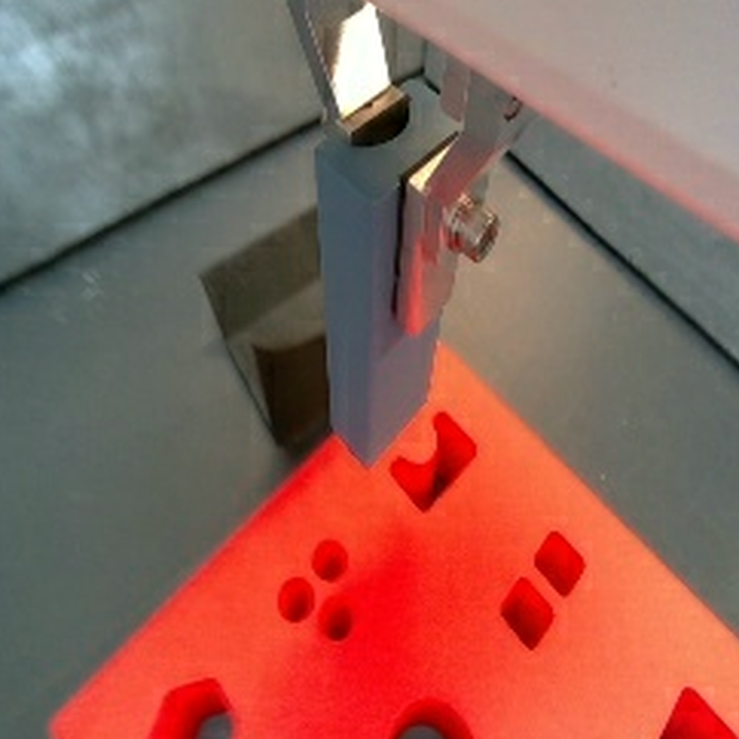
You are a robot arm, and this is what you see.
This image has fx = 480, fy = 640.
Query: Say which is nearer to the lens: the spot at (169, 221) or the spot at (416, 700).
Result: The spot at (416, 700)
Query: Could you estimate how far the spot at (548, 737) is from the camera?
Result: 0.186 m
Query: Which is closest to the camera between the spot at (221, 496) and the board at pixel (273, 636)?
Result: The board at pixel (273, 636)
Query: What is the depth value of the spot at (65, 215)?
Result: 0.386 m
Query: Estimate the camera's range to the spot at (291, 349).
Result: 0.267 m
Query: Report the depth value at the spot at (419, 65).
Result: 0.518 m
